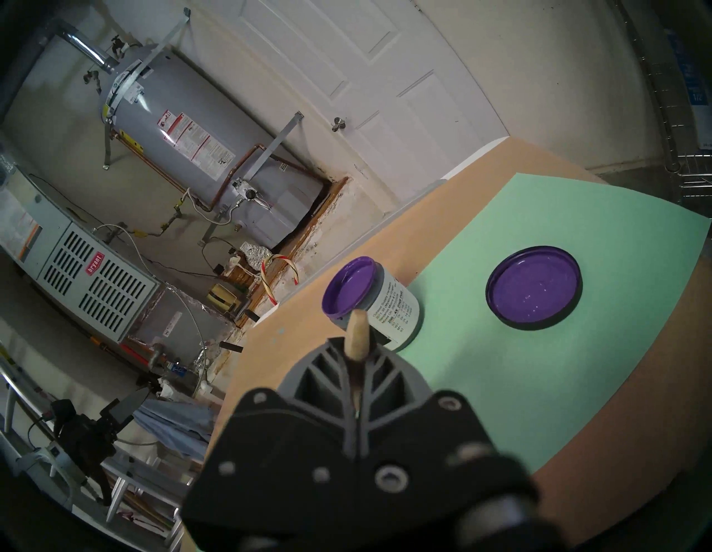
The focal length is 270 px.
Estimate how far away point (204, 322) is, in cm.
145.5
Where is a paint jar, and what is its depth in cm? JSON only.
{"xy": [364, 286], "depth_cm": 24.7}
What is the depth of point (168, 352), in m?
1.365
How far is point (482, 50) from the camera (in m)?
0.740
